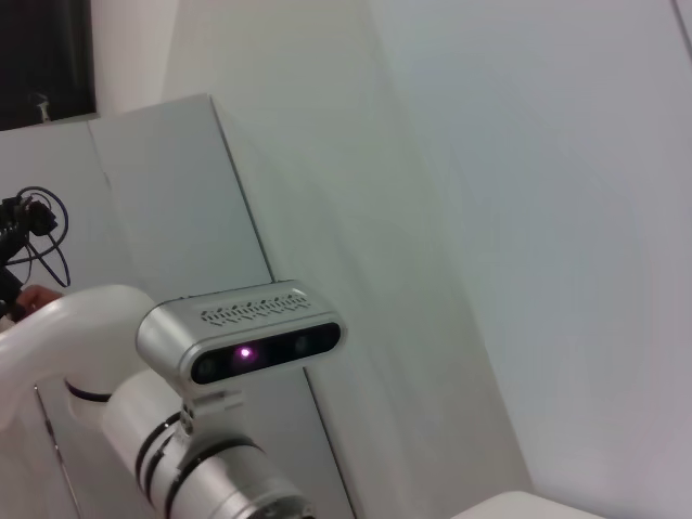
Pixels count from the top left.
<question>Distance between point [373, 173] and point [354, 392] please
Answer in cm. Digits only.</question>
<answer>65</answer>
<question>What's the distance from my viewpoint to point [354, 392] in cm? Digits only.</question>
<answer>168</answer>
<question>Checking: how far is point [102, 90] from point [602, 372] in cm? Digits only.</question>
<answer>343</answer>
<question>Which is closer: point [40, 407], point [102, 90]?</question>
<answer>point [40, 407]</answer>
